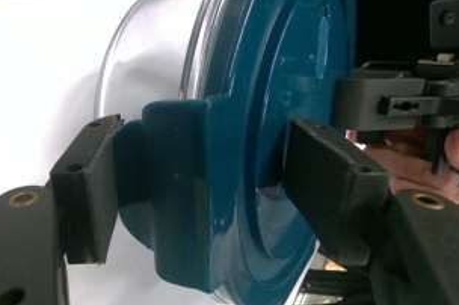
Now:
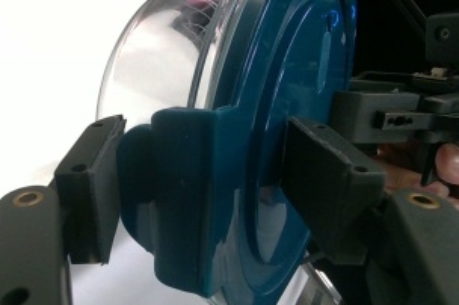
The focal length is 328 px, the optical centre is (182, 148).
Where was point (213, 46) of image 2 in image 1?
moved
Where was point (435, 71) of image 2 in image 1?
moved
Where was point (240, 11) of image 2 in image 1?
moved
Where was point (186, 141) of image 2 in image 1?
moved
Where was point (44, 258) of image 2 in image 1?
on the gripper
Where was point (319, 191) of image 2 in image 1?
on the gripper
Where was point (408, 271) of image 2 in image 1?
on the gripper
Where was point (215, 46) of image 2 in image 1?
moved
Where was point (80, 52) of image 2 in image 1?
out of view
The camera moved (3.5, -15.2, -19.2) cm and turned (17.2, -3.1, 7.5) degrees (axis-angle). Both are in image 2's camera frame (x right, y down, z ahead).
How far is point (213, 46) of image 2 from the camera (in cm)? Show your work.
Same point in image 1: it moved, so can't triangulate
Estimated depth: about 9.3 cm
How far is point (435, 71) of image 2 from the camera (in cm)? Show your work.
Same point in image 1: it moved, so can't triangulate
Estimated depth: about 21.4 cm
